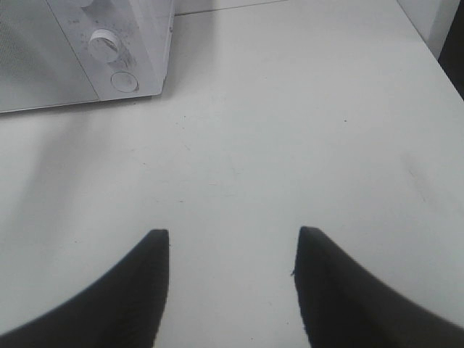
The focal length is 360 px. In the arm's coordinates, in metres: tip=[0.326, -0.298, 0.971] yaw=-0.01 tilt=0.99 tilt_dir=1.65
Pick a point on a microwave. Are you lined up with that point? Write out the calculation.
Microwave: at (69, 51)
Where the gripper would land if lowered vertically: below the image
Offset right in the image ≈ -0.221 m
Offset up in the image ≈ 0.342 m
Image right, in the arm's axes = (cos(yaw), sin(yaw)) = (cos(-0.01), sin(-0.01)) = (1.000, -0.010)
Image up, in the arm's axes = (-sin(yaw), cos(yaw)) = (0.010, 1.000)
Move = offset right × image right + offset up × image up = -0.221 × (1.000, -0.010) + 0.342 × (0.010, 1.000) = (-0.218, 0.344) m
Target = tip + move = (0.326, -0.298) + (-0.218, 0.344) = (0.108, 0.046) m
Length of the move = √((-0.218)² + 0.344²) = 0.407 m
Lined up (within 0.02 m)? 0.407 ≥ 0.02, so no
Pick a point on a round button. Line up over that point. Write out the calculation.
Round button: at (105, 45)
Where the gripper would land if lowered vertically: below the image
Offset right in the image ≈ -0.166 m
Offset up in the image ≈ 0.328 m
Image right, in the arm's axes = (cos(yaw), sin(yaw)) = (cos(-0.01), sin(-0.01)) = (1.000, -0.010)
Image up, in the arm's axes = (-sin(yaw), cos(yaw)) = (0.010, 1.000)
Move = offset right × image right + offset up × image up = -0.166 × (1.000, -0.010) + 0.328 × (0.010, 1.000) = (-0.163, 0.330) m
Target = tip + move = (0.326, -0.298) + (-0.163, 0.330) = (0.163, 0.032) m
Length of the move = √((-0.163)² + 0.330²) = 0.368 m
Lined up before moving (within 0.02 m)? 0.368 ≥ 0.02, so no
